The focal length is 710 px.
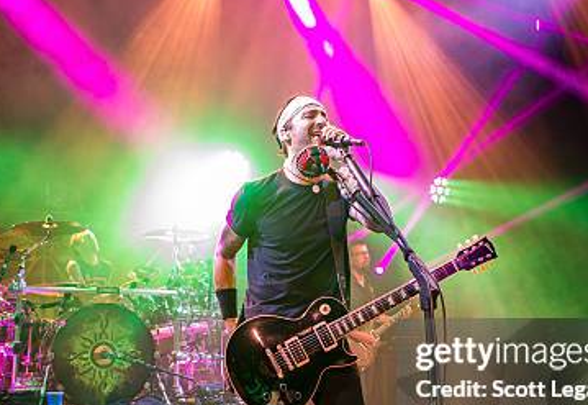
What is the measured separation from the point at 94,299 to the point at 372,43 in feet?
22.2

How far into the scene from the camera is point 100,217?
994 cm

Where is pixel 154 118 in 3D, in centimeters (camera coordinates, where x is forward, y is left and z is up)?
(1041, 200, 119)

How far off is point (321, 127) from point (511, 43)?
971 centimetres

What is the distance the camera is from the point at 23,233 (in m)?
6.49

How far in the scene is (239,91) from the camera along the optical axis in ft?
35.8

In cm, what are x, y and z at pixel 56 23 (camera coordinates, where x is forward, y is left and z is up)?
(966, 314, 235)

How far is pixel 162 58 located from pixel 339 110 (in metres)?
2.92

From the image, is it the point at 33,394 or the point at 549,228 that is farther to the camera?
the point at 549,228

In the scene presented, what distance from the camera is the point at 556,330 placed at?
988 cm

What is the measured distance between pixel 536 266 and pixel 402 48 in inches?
174

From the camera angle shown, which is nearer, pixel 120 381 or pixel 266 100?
pixel 120 381

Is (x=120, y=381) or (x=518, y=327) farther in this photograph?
(x=518, y=327)

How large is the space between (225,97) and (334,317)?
26.5ft

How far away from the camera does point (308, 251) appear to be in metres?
3.30

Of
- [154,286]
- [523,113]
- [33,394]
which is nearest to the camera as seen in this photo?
[33,394]

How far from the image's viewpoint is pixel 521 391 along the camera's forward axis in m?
9.81

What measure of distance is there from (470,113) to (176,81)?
506 centimetres

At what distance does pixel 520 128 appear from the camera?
12.3 metres

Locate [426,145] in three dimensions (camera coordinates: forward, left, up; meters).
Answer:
(12.25, -2.27, 0.97)

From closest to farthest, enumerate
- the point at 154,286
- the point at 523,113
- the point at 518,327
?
the point at 154,286, the point at 518,327, the point at 523,113

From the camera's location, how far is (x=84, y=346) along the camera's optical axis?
6.07m

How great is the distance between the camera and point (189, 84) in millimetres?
10658
